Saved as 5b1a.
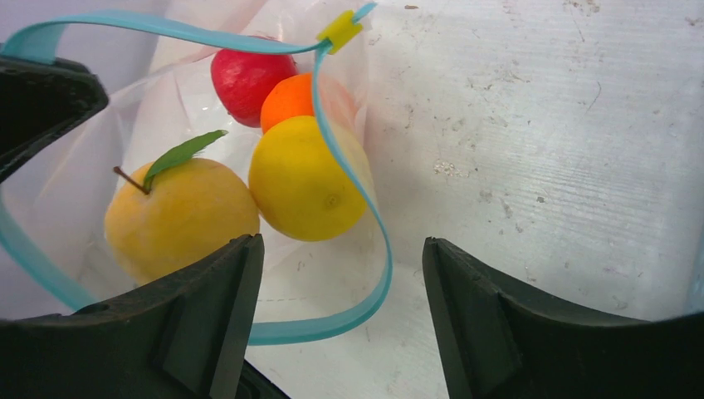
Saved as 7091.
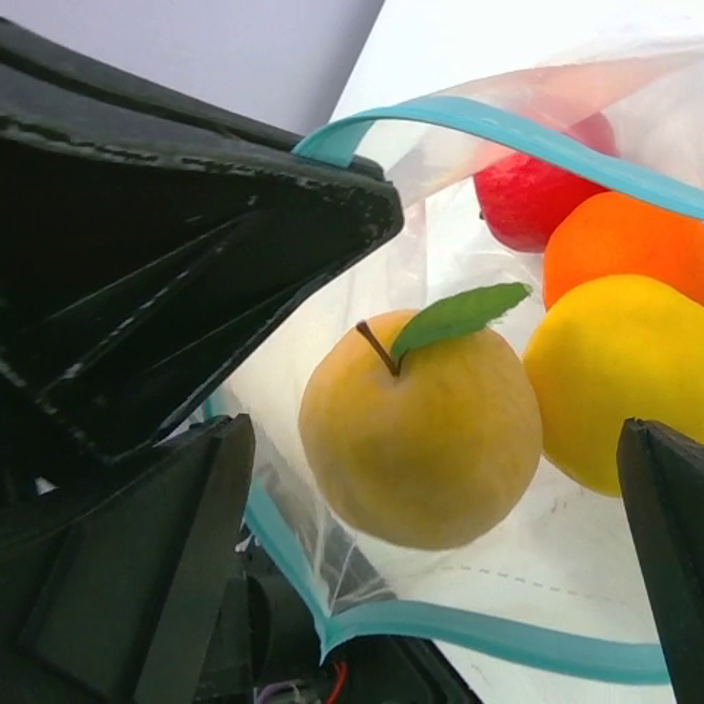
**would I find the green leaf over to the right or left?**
right

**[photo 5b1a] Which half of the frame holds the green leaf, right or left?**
left

